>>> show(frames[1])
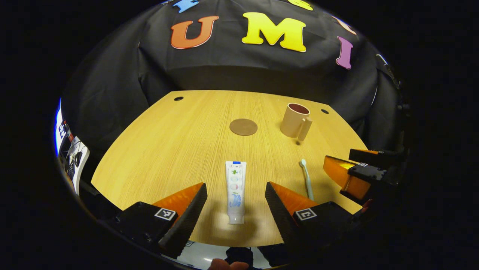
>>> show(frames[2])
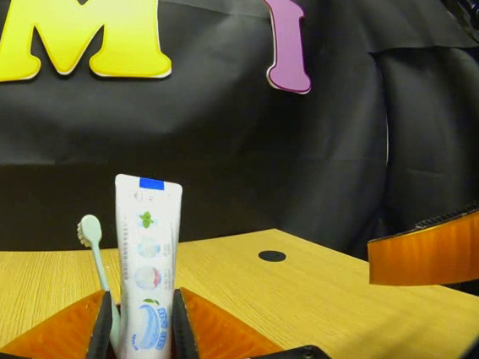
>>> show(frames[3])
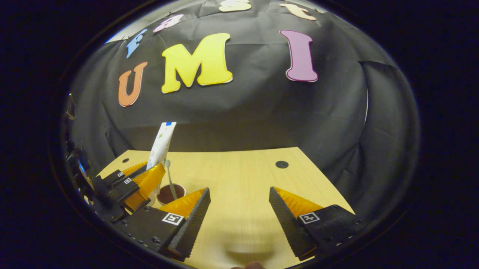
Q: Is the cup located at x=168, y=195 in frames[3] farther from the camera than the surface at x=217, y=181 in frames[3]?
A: no
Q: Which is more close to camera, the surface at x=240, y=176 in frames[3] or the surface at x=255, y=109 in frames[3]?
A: surface at x=240, y=176 in frames[3]
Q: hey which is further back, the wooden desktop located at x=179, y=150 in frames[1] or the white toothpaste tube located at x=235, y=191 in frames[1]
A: wooden desktop
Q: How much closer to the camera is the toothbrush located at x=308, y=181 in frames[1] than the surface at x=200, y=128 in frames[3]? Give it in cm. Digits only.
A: 29.1
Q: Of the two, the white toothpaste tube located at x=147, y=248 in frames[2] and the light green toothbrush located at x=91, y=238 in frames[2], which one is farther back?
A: light green toothbrush
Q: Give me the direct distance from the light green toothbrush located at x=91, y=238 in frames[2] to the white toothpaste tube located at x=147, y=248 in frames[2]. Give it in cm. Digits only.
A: 7.0
